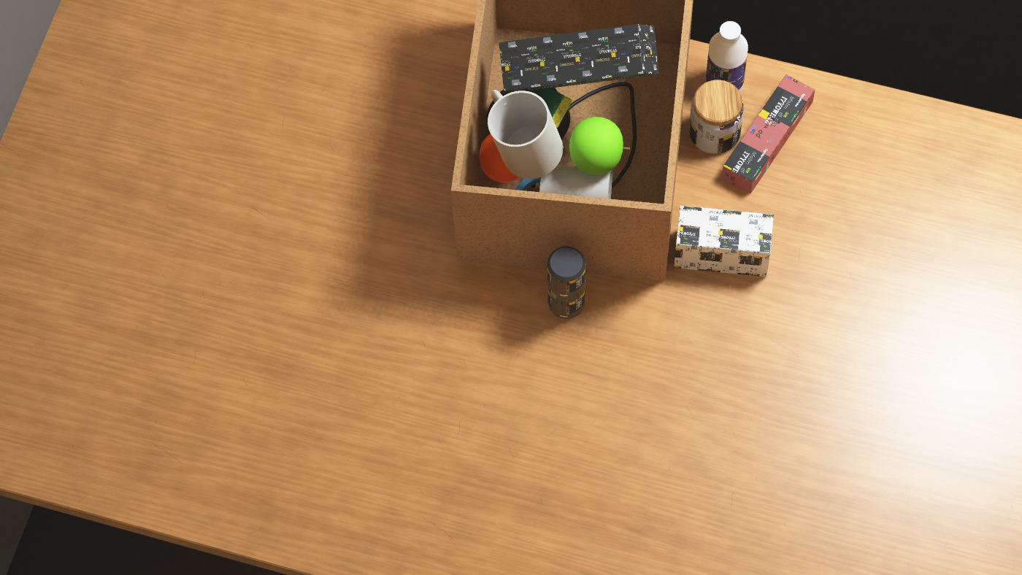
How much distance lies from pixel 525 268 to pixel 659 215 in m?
0.28

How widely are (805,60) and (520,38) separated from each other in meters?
0.69

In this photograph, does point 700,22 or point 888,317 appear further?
point 700,22

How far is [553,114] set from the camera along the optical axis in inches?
141.02

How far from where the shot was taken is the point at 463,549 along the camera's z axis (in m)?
3.46

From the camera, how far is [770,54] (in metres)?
4.30

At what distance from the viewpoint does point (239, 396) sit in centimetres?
356.4

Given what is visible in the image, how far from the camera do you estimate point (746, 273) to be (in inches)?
142.60

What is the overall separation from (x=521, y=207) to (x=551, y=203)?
46 mm

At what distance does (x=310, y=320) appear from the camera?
11.849 ft

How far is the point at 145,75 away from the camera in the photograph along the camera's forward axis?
3.79m

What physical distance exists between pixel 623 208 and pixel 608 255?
0.15m

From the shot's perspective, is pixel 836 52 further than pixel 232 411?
Yes

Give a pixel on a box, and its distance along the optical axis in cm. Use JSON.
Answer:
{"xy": [723, 241], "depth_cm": 356.4}

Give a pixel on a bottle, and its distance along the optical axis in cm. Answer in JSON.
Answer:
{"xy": [728, 55], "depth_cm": 364.6}

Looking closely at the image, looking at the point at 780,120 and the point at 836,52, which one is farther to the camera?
the point at 836,52

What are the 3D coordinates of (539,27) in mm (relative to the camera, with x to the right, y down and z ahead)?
(42, -389, 3790)

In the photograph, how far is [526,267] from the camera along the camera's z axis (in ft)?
11.94

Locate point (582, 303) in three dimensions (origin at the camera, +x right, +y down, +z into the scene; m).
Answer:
(0.102, 0.023, 3.586)
